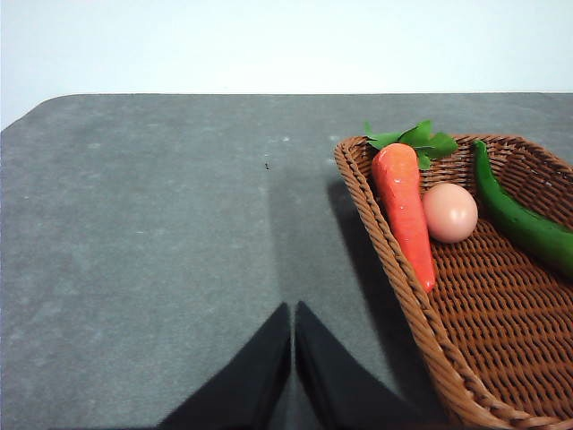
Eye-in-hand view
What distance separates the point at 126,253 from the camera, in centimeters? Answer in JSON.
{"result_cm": 33.4}
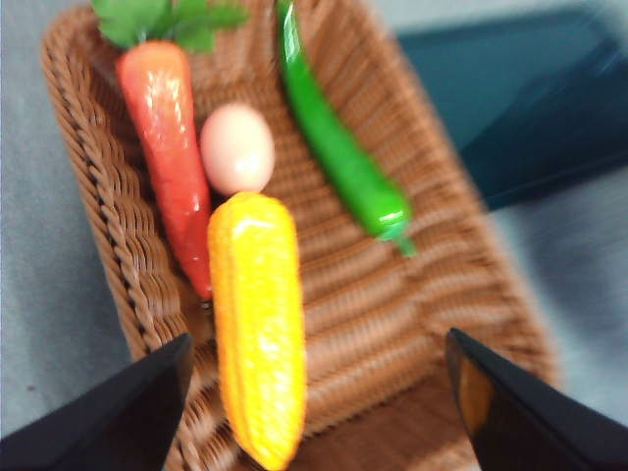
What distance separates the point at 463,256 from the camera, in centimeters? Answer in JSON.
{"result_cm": 26.2}
